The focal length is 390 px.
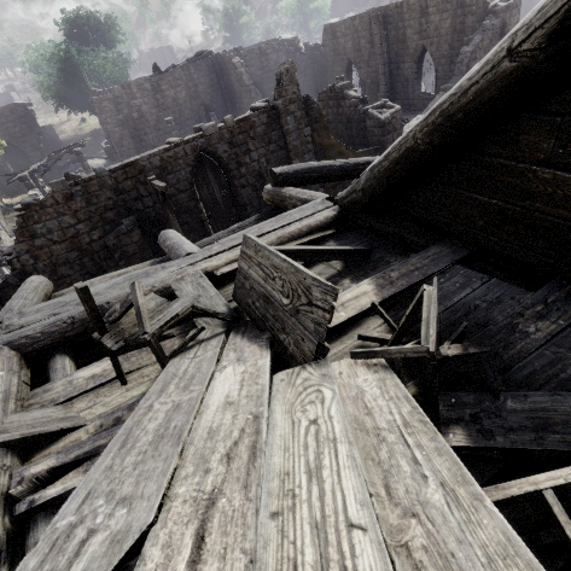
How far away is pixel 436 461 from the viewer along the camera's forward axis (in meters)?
1.38

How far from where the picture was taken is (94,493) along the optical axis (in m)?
1.43

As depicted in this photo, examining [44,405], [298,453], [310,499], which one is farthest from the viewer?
[44,405]

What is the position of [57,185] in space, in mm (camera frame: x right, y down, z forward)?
(-7963, -3462, 14482)

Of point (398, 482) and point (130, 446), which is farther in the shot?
point (130, 446)

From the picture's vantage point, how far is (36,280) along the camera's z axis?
21.2 feet

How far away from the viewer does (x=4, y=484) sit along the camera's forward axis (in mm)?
2816

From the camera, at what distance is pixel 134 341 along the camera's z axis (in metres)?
2.90

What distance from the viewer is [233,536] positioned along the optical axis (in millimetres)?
1140

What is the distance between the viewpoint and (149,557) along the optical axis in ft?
3.67

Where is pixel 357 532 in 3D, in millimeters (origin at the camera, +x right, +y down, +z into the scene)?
(214, 729, 1079)

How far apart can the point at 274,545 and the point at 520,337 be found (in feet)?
7.52

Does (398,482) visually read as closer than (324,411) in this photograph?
Yes

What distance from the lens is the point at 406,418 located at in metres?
1.70

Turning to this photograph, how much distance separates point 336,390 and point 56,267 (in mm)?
15933

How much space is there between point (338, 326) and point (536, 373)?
57.1 inches

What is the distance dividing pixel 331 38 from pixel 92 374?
1515 inches

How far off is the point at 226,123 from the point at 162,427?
54.0 feet

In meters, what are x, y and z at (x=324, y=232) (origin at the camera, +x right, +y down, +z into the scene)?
(0.53, -0.69, 5.17)

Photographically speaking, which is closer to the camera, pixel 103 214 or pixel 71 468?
pixel 71 468

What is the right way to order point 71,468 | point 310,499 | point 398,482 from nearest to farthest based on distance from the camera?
1. point 310,499
2. point 398,482
3. point 71,468

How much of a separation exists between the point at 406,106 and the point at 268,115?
60.0 feet

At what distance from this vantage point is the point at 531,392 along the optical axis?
205cm
